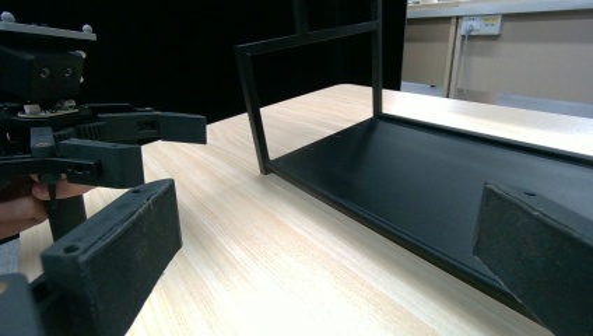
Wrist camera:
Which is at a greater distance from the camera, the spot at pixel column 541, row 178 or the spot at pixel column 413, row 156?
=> spot at pixel column 413, row 156
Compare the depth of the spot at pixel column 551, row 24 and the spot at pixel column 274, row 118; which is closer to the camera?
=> spot at pixel column 274, row 118
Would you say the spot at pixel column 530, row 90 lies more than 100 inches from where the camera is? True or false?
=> false
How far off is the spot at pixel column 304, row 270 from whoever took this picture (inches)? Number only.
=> 8.3
